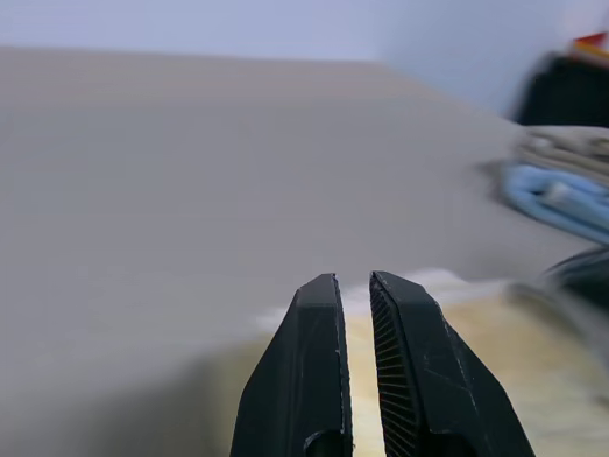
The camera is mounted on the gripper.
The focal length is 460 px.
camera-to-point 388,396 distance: 3 inches
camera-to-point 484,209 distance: 16 inches
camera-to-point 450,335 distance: 3 inches
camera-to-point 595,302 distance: 7 inches
